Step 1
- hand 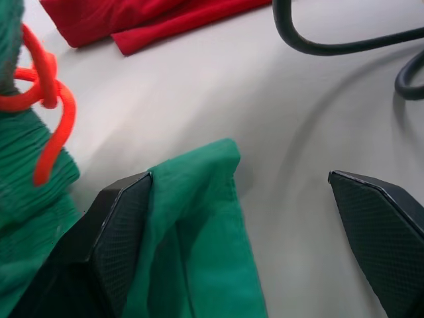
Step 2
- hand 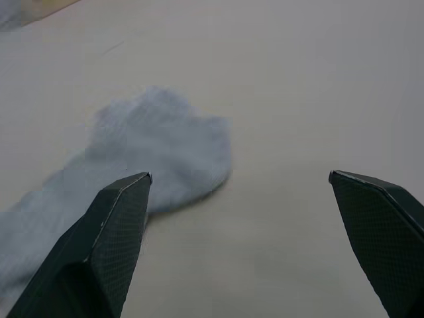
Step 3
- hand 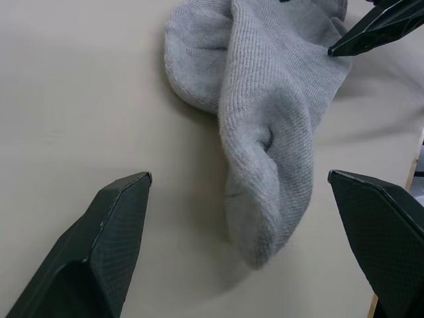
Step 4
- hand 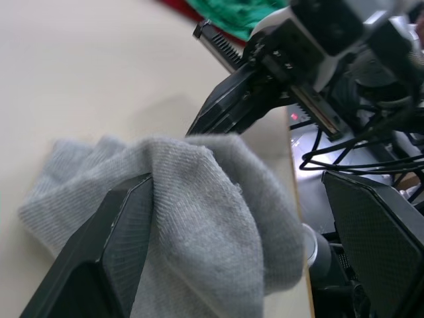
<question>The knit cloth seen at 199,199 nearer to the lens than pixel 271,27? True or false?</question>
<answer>true</answer>
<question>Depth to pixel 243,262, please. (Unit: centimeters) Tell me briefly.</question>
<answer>Estimated at 7.8 centimetres.</answer>
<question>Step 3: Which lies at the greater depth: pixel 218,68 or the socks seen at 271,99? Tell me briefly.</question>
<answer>Pixel 218,68 is the farther one.</answer>
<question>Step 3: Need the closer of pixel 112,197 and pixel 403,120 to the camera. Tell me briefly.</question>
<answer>Pixel 112,197 sits closer.</answer>
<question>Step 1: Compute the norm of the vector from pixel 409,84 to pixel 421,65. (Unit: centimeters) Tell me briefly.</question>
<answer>Around 1.3 centimetres.</answer>
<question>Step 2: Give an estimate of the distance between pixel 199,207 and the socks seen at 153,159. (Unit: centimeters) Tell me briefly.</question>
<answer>Close to 6.0 centimetres.</answer>
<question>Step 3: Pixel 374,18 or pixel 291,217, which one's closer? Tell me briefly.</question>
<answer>Going with pixel 291,217.</answer>
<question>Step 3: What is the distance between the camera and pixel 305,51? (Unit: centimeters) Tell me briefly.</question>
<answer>The depth is 15.3 centimetres.</answer>
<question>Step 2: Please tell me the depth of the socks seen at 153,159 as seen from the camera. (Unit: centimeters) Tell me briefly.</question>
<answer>Roughly 20.1 centimetres from the viewpoint.</answer>
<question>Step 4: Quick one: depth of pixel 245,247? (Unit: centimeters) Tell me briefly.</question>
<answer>Around 7.9 centimetres.</answer>
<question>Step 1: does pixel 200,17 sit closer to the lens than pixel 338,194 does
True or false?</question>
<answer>false</answer>
